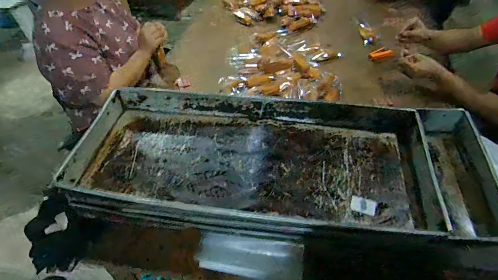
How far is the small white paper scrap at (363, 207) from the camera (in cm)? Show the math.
Edge pixels: (350, 202), (376, 209)
True span: about 6.1 cm
Span in pixels = sqrt((376 - 350)^2 + (209 - 202)^2) = 27 px
Focal length: about 300 px
Distance = focal length * true span / span in pixels = 300 * 6.1 / 27 = 67.8 cm
